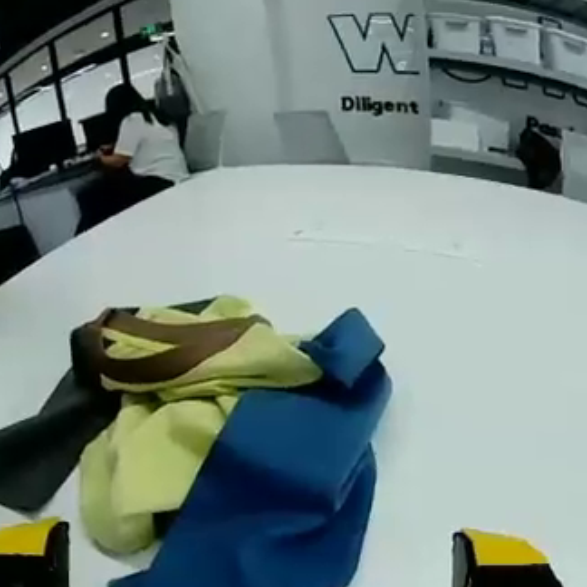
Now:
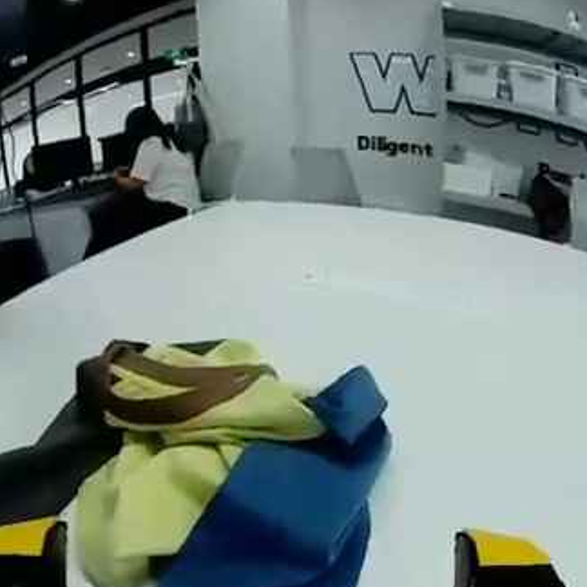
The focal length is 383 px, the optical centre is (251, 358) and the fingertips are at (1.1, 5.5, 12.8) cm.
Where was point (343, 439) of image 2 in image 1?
[341, 382]
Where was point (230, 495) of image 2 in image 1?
[230, 445]
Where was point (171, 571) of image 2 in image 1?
[175, 528]
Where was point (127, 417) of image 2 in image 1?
[124, 379]
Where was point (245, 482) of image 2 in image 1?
[244, 431]
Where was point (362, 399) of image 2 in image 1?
[358, 341]
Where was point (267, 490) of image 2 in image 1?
[267, 437]
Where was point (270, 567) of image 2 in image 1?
[276, 515]
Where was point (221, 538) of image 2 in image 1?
[224, 490]
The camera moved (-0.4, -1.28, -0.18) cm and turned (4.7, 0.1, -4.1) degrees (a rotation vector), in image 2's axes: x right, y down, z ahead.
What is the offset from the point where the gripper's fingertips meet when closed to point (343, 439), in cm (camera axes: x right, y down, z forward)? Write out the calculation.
Same point in image 1: (341, 382)
Lens distortion: too large to triangulate
Estimated depth ≈ 21.2 cm
Right of the camera ≈ 5.2 cm
Down from the camera ≈ 4.6 cm
Offset = (right, down, depth) - fingertips = (5.2, 4.6, 21.2) - (1.1, 5.5, 12.8) = (4.1, -0.9, 8.4) cm
Between the fingers? no
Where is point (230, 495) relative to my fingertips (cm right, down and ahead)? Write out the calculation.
Same point in image 1: (230, 445)
Lens distortion: too large to triangulate
Estimated depth ≈ 18.3 cm
Right of the camera ≈ -1.1 cm
Down from the camera ≈ 6.9 cm
Offset = (right, down, depth) - fingertips = (-1.1, 6.9, 18.3) - (1.1, 5.5, 12.8) = (-2.2, 1.4, 5.5) cm
Between the fingers? no
